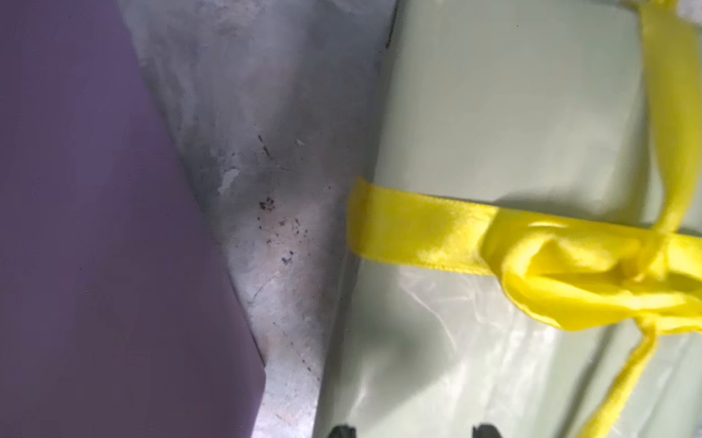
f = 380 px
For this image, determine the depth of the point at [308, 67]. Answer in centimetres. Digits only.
15.7
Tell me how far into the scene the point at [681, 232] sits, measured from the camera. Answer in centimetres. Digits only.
9.7
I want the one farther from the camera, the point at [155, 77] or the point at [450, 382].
point at [155, 77]
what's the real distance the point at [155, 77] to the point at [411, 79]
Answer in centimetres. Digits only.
10.7
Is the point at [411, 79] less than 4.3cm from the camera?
No.
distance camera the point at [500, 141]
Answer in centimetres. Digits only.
9.8
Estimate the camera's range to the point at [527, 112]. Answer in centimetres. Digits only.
9.7
